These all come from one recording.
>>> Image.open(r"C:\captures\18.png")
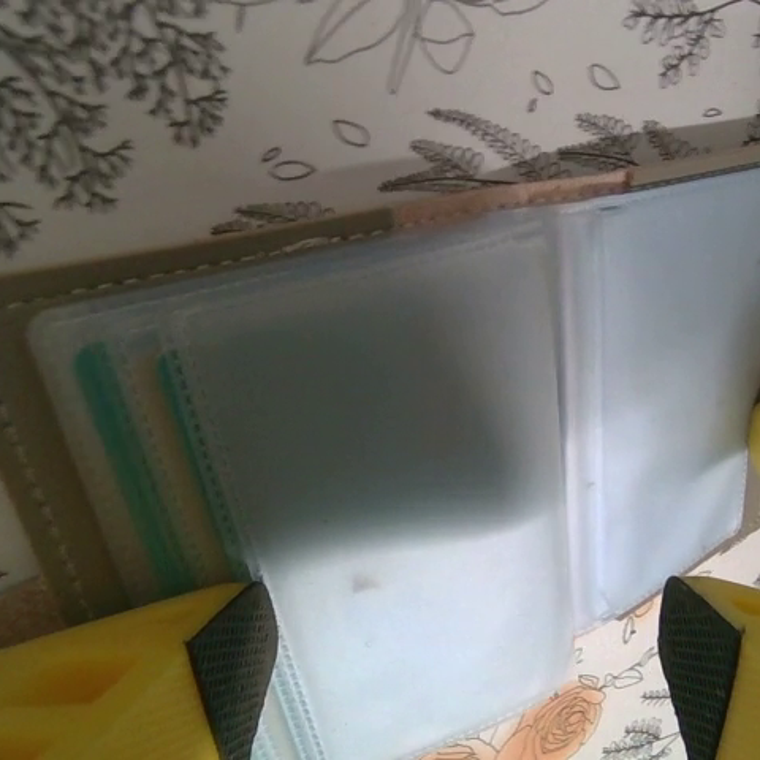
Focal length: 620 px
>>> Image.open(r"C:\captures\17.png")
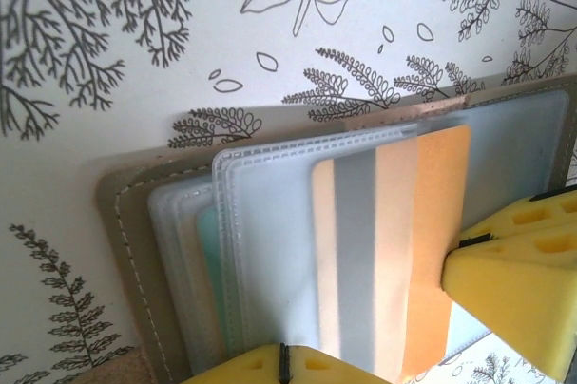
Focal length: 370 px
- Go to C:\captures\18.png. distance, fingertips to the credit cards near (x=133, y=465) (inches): 2.0
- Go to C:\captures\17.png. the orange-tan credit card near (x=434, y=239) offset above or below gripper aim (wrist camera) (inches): up by 0.8
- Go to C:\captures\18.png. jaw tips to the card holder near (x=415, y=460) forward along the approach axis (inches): 0.7
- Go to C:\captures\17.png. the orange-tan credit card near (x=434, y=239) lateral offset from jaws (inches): right by 1.8
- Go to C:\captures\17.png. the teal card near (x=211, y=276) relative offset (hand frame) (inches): left by 0.6, up by 1.1, back by 0.1
